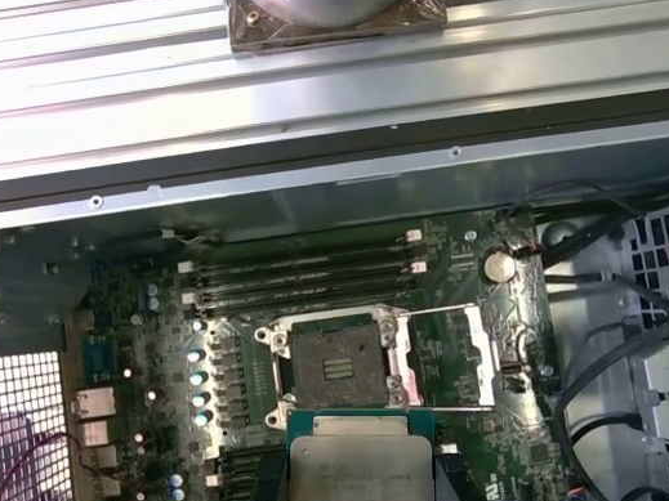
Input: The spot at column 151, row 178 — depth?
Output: 19.6 cm
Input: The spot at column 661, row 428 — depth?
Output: 24.6 cm
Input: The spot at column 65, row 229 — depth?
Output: 25.6 cm
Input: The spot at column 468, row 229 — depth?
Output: 34.2 cm
